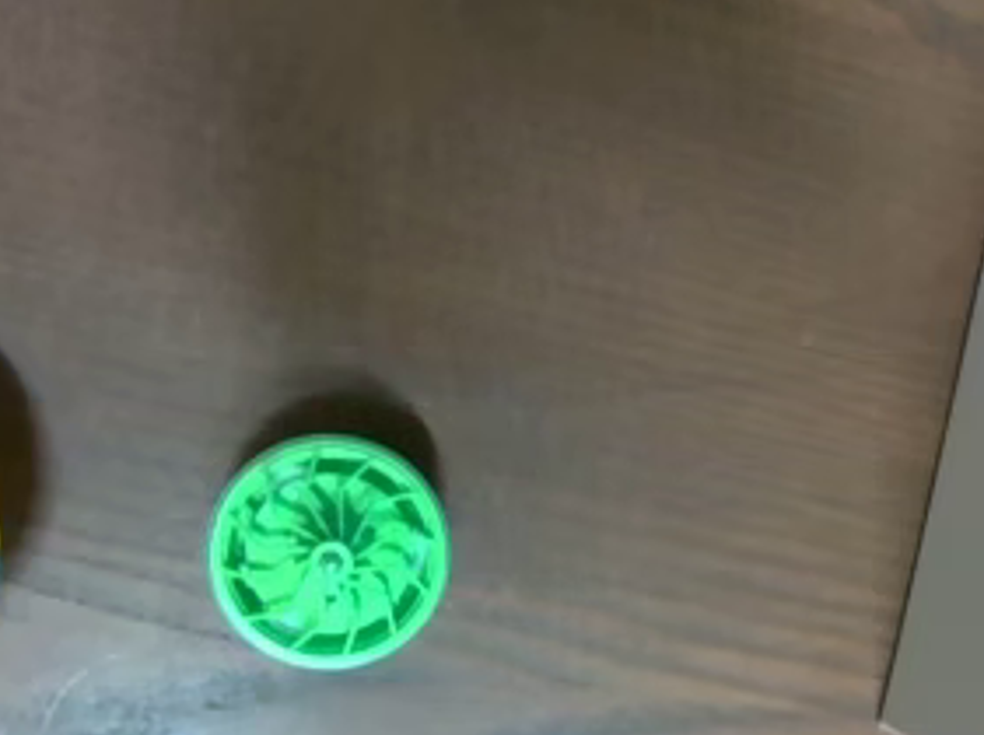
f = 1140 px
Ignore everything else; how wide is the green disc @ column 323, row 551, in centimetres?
5.0 cm
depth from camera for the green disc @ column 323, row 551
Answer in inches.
9.7 in
